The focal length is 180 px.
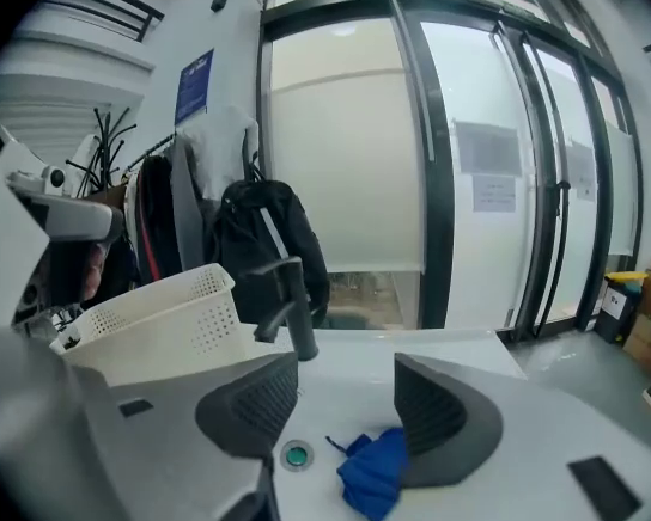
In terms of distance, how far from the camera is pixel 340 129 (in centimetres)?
90.0

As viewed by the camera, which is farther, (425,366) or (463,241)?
(463,241)

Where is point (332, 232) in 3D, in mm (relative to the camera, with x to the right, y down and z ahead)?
(38, -169, 1076)

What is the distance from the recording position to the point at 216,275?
1.387ft

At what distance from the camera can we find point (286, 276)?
0.829ft

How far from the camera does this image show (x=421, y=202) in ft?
2.906

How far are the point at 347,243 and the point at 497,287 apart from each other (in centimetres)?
103.5

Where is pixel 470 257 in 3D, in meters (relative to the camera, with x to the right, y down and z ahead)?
(0.855, -0.026, 0.871)

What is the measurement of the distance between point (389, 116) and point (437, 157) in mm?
349

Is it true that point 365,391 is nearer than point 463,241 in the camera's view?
Yes

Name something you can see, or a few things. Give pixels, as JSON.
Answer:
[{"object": "towel", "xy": [376, 473]}]

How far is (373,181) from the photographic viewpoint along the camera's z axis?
36.52 inches

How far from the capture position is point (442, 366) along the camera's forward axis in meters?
0.073

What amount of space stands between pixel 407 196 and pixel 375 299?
0.710 m

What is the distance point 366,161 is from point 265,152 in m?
0.615

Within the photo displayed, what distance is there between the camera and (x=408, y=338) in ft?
0.942

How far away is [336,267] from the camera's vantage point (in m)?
1.133

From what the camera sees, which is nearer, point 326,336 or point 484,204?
point 326,336
